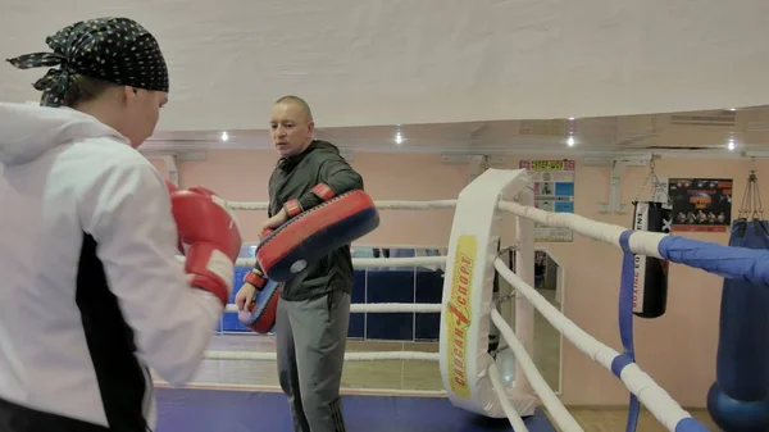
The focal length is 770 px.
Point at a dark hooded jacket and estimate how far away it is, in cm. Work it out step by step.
Location: (300, 189)
Edges: (310, 144), (321, 295)
Span in the image = sqrt((321 - 310)**2 + (295 - 144)**2) = 151 px
True span ~ 58.7 cm
Depth = focal length * true span / span in the image = 770 * 58.7 / 151 = 299.3 cm
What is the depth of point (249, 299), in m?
3.25
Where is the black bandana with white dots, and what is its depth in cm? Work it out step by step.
Location: (98, 58)
Edges: (10, 63), (162, 53)
Span in the image = sqrt((162 - 10)**2 + (63 - 53)**2) = 152 px
True span ~ 35.1 cm
Depth = focal length * true span / span in the image = 770 * 35.1 / 152 = 177.8 cm
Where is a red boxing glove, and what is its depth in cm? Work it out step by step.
Location: (208, 240)
Edges: (194, 189), (224, 305)
Span in the image = sqrt((224 - 194)**2 + (305 - 189)**2) = 120 px
True span ~ 29.9 cm
Depth = focal length * true span / span in the image = 770 * 29.9 / 120 = 191.9 cm
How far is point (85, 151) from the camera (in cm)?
169.8
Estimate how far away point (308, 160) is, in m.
3.02
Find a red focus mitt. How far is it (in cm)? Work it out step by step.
Location: (315, 233)
Edges: (259, 265), (373, 203)
Span in the image = sqrt((373 - 259)**2 + (265 - 203)**2) = 130 px
True span ~ 45.2 cm
Depth = focal length * true span / span in the image = 770 * 45.2 / 130 = 267.7 cm
